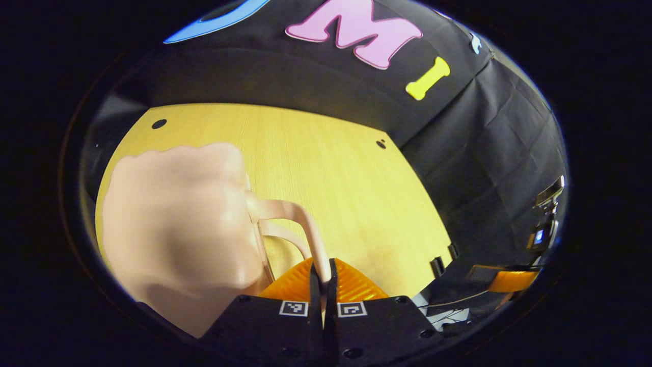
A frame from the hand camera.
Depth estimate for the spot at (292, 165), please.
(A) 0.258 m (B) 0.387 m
(B) 0.387 m
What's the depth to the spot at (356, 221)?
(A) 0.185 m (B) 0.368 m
(B) 0.368 m
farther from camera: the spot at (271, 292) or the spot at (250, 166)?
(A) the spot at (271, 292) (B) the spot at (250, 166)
(B) the spot at (250, 166)
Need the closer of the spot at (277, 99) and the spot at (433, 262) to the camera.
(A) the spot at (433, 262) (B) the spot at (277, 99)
(A) the spot at (433, 262)
